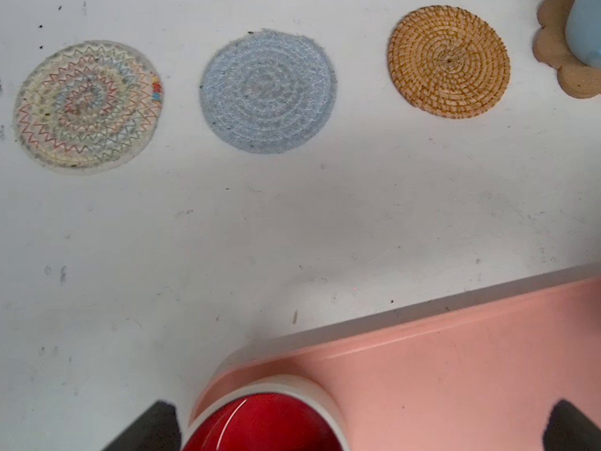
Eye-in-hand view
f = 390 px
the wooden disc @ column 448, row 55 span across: 4.2 in
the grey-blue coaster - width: 4.2 in
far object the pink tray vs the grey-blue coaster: The grey-blue coaster
